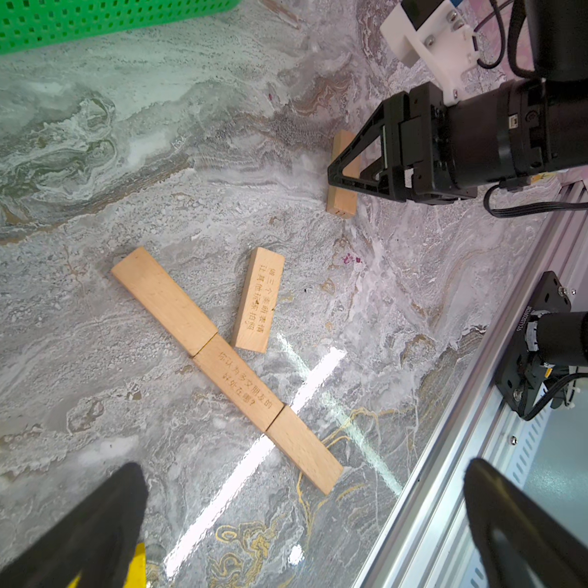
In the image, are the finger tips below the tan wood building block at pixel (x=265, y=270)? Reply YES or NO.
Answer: YES.
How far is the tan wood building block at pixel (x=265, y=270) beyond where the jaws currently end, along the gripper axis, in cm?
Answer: Roughly 17.5 cm.
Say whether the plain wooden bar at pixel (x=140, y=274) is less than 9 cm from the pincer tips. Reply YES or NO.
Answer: NO
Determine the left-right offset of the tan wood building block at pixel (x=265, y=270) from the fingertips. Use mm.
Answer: It comes to 31 mm to the left.
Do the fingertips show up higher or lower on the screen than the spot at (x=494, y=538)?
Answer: In the shot, the fingertips appear higher than the spot at (x=494, y=538).
